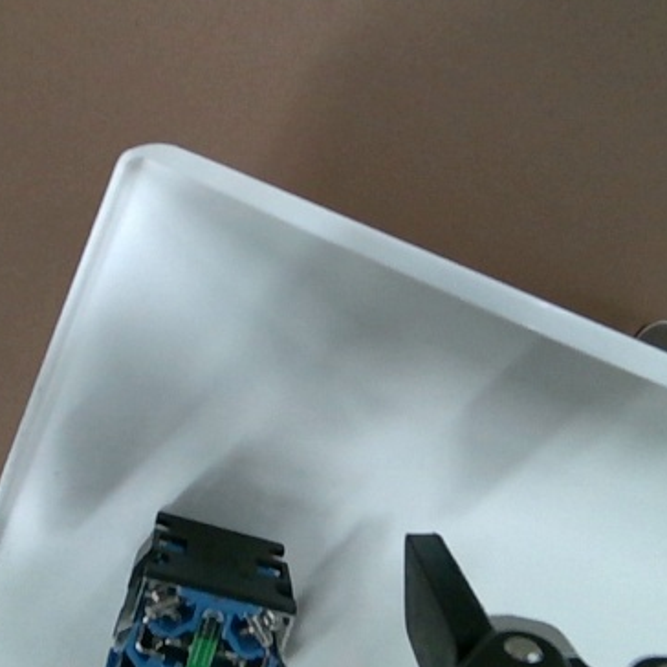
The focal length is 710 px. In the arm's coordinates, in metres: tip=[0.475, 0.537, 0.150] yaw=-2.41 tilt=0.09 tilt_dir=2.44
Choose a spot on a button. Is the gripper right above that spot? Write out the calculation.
Button: at (207, 607)
Where the gripper would land: (197, 525)
Error right in the image ~ 0.003 m
Error up in the image ~ -0.009 m
Image right, in the arm's axes = (cos(yaw), sin(yaw)) = (cos(-2.41), sin(-2.41)) = (-0.744, -0.668)
Image up, in the arm's axes = (-sin(yaw), cos(yaw)) = (0.668, -0.744)
Move = error right * image right + error up * image up = 0.003 * (-0.744, -0.668) + (-0.009) * (0.668, -0.744) = (-0.008, 0.005) m
Goal = tip + move = (0.475, 0.537) + (-0.008, 0.005) = (0.467, 0.542) m
Distance to move = sqrt((-0.008)**2 + 0.005**2) = 0.009 m
Lined up (within 0.02 m)? 0.009 < 0.02, so yes
